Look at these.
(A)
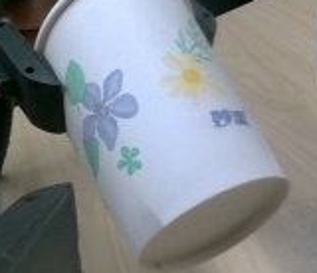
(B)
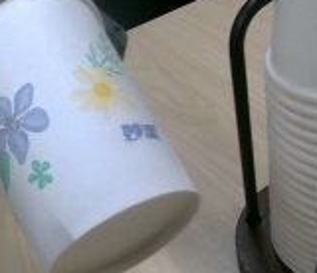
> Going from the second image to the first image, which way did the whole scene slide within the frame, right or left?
Right
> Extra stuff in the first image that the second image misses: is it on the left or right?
Left
